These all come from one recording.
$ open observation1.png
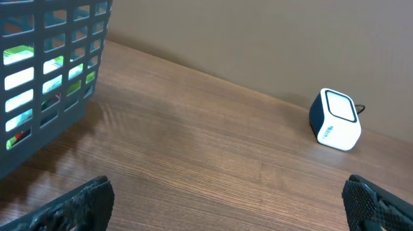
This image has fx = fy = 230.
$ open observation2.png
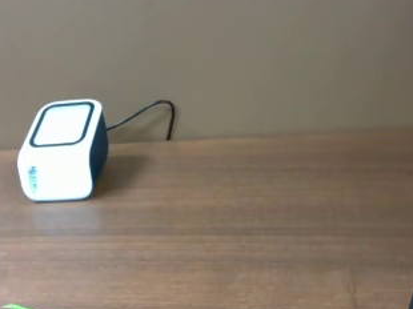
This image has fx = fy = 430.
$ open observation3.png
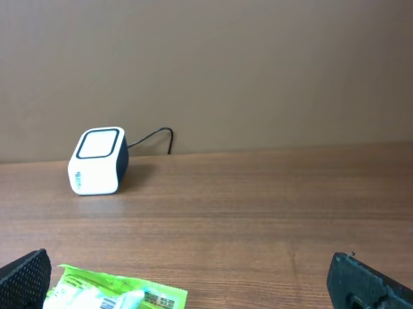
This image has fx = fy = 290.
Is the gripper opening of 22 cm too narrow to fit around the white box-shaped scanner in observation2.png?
no
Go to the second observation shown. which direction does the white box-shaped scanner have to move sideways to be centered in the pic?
right
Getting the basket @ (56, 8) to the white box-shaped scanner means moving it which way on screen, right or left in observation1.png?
right
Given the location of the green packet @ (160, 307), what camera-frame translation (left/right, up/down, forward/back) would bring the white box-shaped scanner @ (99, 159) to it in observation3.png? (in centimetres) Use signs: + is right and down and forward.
[+13.0, +13.7, -23.8]
